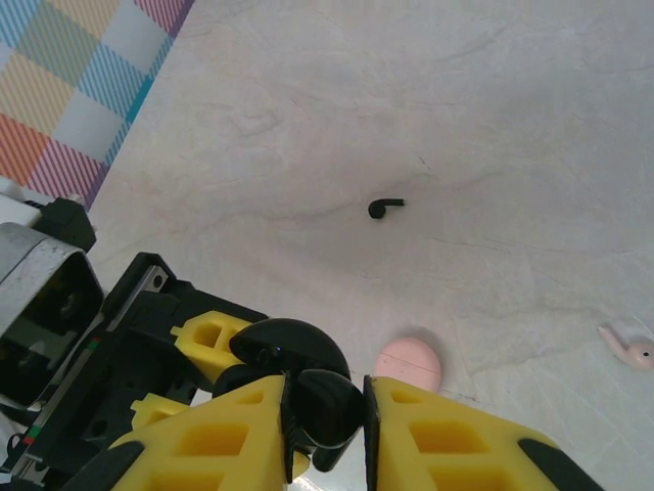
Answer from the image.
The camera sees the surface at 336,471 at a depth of 314 millimetres.
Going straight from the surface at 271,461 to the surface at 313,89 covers 452 millimetres.
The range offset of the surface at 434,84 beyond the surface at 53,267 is 269 millimetres.
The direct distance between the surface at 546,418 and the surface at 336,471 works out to 159 millimetres.
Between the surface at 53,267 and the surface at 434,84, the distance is 361 millimetres.
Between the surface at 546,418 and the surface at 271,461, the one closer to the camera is the surface at 271,461.
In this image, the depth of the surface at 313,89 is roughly 461 millimetres.
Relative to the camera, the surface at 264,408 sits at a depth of 73 millimetres.
